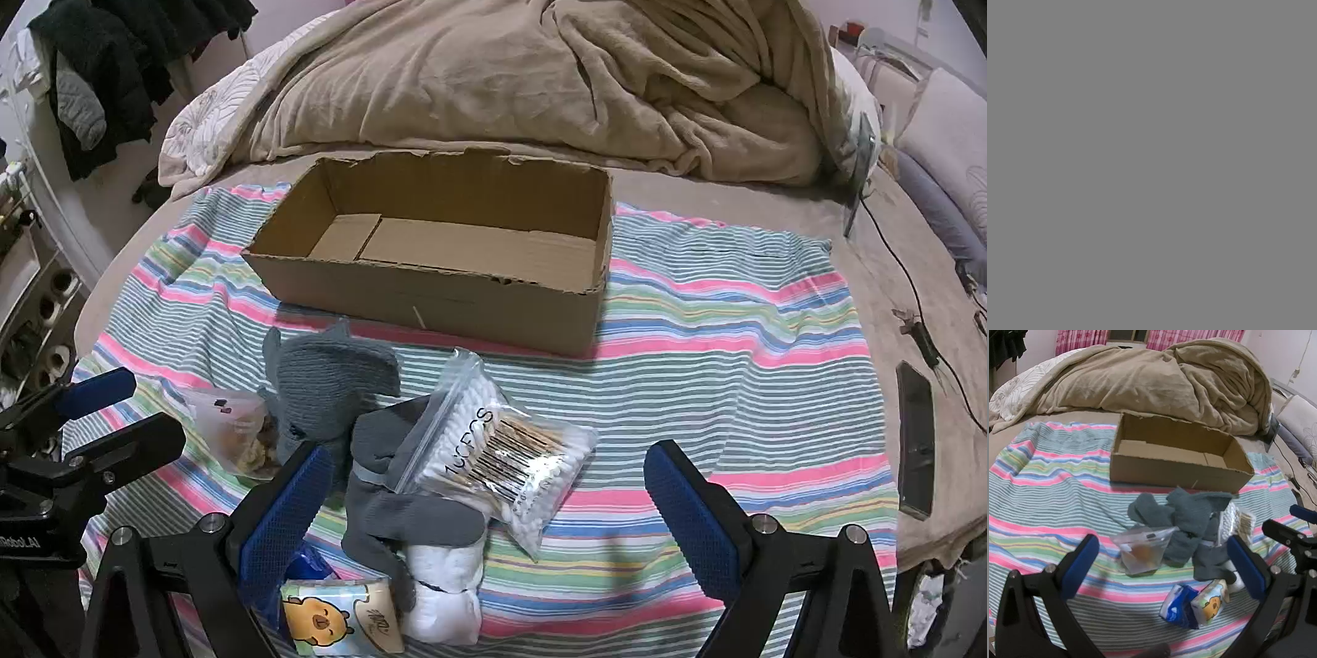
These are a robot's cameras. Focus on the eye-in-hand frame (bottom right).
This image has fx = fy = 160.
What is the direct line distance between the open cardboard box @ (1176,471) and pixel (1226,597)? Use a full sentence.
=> A string stretched from the open cardboard box @ (1176,471) to pixel (1226,597) would measure 0.212 m.
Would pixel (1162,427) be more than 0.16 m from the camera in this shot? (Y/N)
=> Y
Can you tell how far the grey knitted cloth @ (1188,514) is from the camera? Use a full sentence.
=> Looking through the camera, the grey knitted cloth @ (1188,514) is about 0.179 m away.
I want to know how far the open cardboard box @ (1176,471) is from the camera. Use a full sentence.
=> From the lens, the open cardboard box @ (1176,471) is about 0.231 m away.
